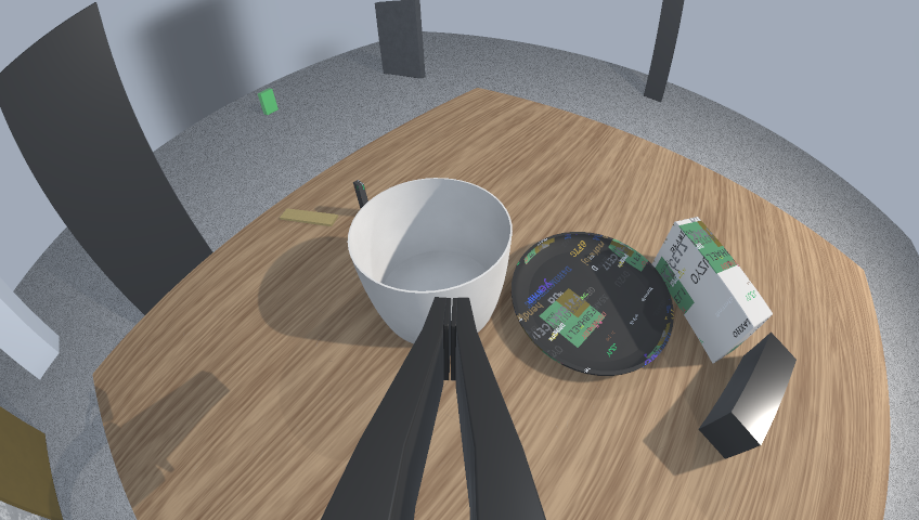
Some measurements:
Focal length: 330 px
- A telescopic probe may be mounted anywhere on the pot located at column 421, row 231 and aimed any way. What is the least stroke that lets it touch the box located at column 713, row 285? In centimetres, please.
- approx. 19.1 centimetres
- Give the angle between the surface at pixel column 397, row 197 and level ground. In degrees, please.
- approx. 89°
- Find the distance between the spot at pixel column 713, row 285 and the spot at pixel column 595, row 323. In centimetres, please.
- approx. 13.1 centimetres
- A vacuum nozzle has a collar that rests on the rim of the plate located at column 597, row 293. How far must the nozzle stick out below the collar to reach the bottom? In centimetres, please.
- approx. 1.3 centimetres
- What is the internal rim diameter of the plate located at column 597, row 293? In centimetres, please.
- approx. 17.2 centimetres
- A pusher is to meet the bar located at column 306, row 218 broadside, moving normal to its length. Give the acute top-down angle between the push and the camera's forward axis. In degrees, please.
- approx. 13°
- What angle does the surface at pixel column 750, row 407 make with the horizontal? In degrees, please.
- approx. 0°
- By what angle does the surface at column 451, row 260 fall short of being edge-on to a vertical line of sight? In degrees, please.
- approx. 90°
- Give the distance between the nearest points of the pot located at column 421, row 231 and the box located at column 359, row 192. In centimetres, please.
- approx. 9.4 centimetres
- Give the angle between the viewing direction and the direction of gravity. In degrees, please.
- approx. 41°
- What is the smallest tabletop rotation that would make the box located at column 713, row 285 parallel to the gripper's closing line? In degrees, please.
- approx. 75°
